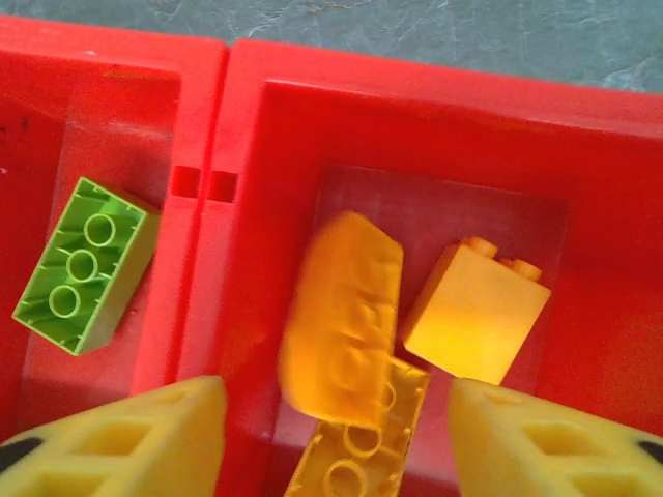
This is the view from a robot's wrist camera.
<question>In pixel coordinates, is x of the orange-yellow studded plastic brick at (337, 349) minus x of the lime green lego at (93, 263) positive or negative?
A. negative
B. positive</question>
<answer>B</answer>
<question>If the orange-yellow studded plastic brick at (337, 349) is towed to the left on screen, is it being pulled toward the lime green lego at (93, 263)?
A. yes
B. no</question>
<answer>A</answer>
